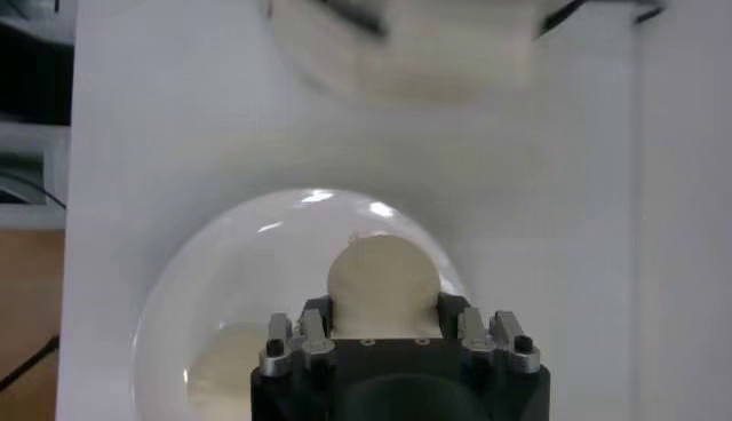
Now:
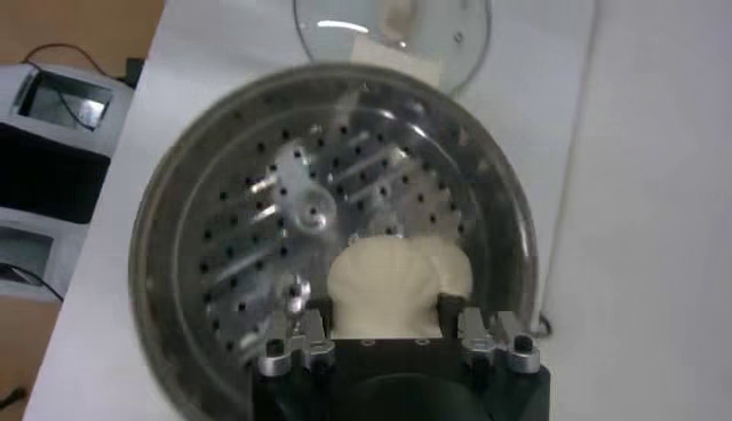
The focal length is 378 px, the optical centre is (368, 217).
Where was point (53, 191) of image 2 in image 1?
[24, 87]
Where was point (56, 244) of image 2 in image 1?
[47, 153]
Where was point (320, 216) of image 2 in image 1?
out of view
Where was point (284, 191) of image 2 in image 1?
out of view
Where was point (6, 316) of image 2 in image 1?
[18, 266]
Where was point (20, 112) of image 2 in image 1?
out of view
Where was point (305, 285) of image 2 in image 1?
out of view
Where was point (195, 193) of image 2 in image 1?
out of view
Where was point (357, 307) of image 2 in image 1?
moved
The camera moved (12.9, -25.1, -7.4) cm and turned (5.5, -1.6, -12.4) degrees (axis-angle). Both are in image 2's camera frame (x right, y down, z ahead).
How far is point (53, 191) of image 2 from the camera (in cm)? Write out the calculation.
Same point in image 1: (24, 87)
Lens distortion: small
Corrected for the turn = (24, 87) rotated by (-5.5, 1.6, 12.4) degrees = (84, 64)
Parallax in y = 64 - 191 = -127 px
Pixels from centre = 64 - 217 = -153 px
Depth = (focal length * move down - pixels from centre * move ahead) / parallax = (378 * (-25.1) - (-153) * (-7.4)) / (-127) = (-9487.8 - 1132.2) / (-127) = -10620 / (-127) = 83.6 cm
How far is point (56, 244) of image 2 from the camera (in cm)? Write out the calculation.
Same point in image 1: (47, 153)
Lens distortion: small
Corrected for the turn = (47, 153) rotated by (-5.5, 1.6, 12.4) degrees = (87, 127)
Parallax in y = 127 - 244 = -117 px
Pixels from centre = 127 - 217 = -90 px
Depth = (focal length * move down - pixels from centre * move ahead) / parallax = (378 * (-25.1) - (-90) * (-7.4)) / (-117) = (-9487.8 - 666) / (-117) = -10153.8 / (-117) = 86.8 cm
